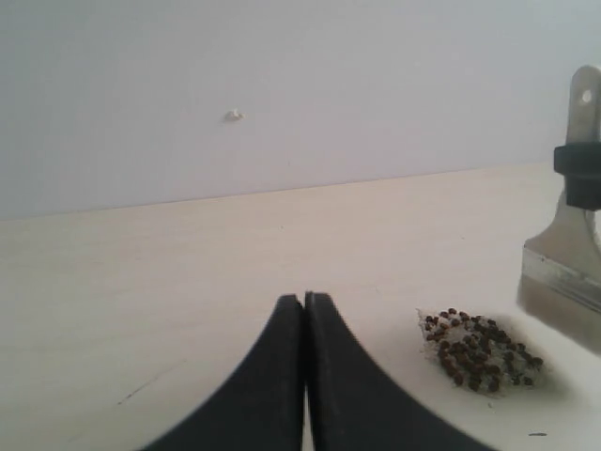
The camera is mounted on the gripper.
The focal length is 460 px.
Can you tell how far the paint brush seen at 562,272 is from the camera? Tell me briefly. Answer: Looks like 326 mm.
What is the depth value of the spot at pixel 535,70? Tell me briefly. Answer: That's 777 mm.
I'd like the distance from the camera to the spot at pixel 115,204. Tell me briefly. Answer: I'd say 654 mm.
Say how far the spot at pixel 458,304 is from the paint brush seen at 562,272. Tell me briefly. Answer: Looks like 159 mm.
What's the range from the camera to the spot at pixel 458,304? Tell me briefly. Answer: Maybe 473 mm.
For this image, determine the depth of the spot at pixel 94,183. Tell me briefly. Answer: Somewhere near 632 mm.
